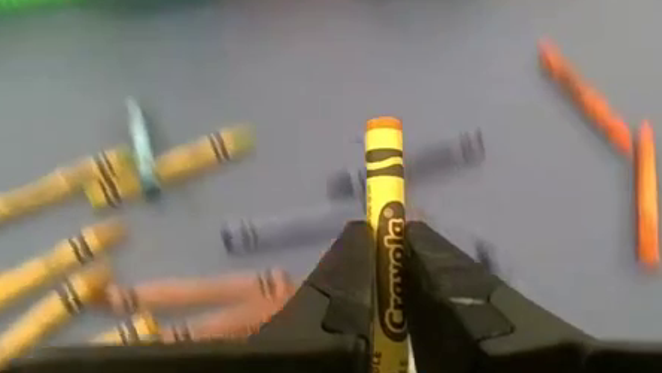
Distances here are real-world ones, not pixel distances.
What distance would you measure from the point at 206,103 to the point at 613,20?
29.7cm

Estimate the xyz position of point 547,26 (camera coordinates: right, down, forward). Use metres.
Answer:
(0.158, -0.117, 0.345)

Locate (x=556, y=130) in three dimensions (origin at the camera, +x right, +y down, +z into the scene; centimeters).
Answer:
(13.2, -3.3, 28.0)

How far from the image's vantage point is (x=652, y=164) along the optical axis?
257 mm

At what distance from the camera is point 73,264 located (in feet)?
0.76

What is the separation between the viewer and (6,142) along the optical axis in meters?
0.29

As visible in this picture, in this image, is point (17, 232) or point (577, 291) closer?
point (577, 291)

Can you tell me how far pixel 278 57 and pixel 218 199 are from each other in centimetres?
12.1

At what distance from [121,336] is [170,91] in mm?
161

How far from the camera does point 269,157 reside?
0.898ft

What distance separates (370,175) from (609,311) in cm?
16.5

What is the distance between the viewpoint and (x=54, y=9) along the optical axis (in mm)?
373

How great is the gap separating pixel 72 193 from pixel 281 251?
120mm

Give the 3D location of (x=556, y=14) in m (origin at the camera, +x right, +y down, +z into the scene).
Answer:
(0.169, -0.129, 0.354)

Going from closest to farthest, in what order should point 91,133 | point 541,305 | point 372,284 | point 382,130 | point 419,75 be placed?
point 372,284 < point 382,130 < point 541,305 < point 91,133 < point 419,75

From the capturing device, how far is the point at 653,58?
0.32 meters

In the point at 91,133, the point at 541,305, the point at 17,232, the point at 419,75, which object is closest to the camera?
the point at 541,305

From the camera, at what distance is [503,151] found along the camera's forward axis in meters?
0.27

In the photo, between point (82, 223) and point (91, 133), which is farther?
point (91, 133)

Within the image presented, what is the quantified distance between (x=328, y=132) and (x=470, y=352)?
0.23m

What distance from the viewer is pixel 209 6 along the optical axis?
0.37 meters

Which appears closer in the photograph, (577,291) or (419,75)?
(577,291)

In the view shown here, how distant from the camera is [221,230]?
244 millimetres
